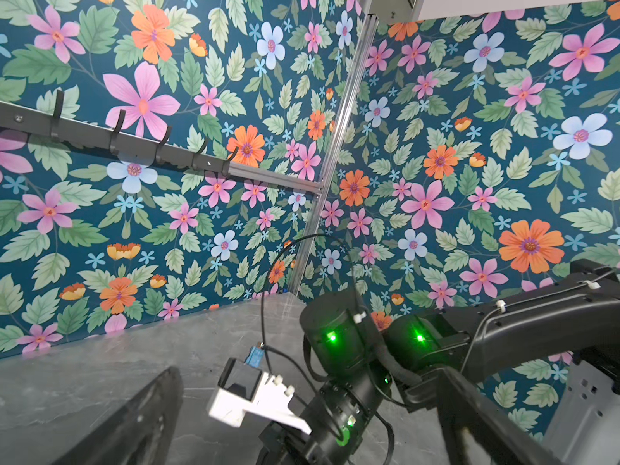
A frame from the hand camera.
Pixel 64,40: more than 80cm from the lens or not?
Nope.
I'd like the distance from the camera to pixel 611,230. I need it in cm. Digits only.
53.9
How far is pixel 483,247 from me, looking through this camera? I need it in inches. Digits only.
26.7
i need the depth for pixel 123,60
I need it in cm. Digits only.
46.3
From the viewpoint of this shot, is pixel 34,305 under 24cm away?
Nope.
